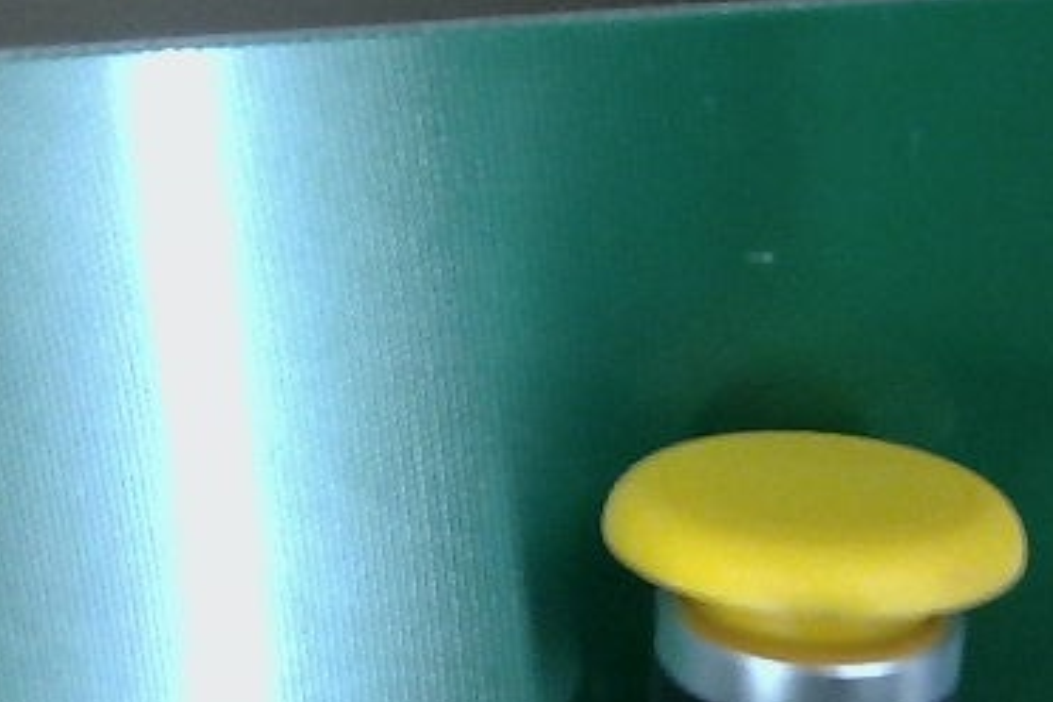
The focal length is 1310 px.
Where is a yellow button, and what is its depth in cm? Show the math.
Position in the image: (802, 542)
Edge pixels: (610, 544), (1023, 544)
Span in pixels = 1023 - 610 = 413 px
Actual span ~ 4.2 cm
Depth = focal length * actual span / span in pixels = 1310 * 4.2 / 413 = 13.3 cm
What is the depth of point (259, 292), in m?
0.145
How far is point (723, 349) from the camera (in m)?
0.144
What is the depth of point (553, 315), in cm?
14.4
